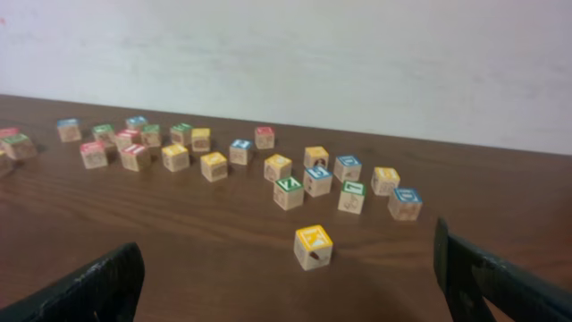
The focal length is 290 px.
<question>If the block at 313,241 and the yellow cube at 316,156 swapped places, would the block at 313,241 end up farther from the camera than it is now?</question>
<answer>yes</answer>
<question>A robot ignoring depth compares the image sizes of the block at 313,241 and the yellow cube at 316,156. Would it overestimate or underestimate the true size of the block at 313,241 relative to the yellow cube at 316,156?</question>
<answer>overestimate</answer>
